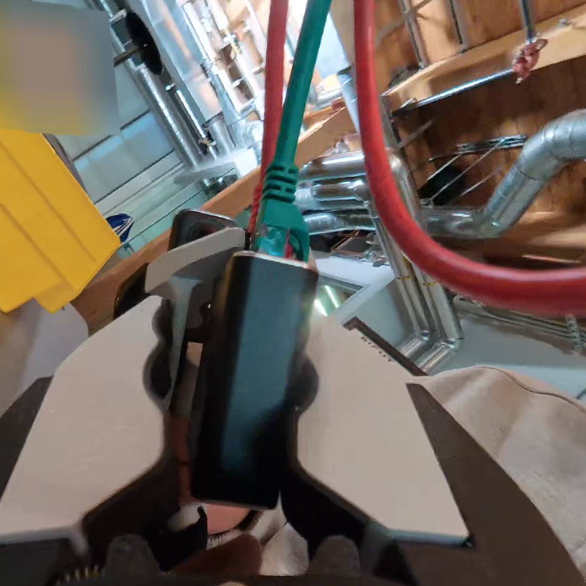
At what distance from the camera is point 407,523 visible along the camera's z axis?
0.063 m

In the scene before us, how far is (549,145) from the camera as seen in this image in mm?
2116

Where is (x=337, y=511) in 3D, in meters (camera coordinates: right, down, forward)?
(0.007, 0.036, 0.065)

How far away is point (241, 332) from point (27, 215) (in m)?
0.252

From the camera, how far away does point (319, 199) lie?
3546 millimetres

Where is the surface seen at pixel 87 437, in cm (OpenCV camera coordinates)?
(-3.9, 2.8, 7.1)

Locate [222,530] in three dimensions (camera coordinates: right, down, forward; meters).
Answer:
(-0.044, 0.149, 0.236)

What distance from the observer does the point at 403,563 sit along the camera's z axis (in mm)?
58

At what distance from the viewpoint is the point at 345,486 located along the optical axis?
0.068m

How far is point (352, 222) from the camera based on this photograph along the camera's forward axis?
12.294 ft

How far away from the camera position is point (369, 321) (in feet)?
11.703

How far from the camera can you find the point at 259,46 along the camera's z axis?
4530 mm

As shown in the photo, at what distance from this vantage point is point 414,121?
352.9 centimetres
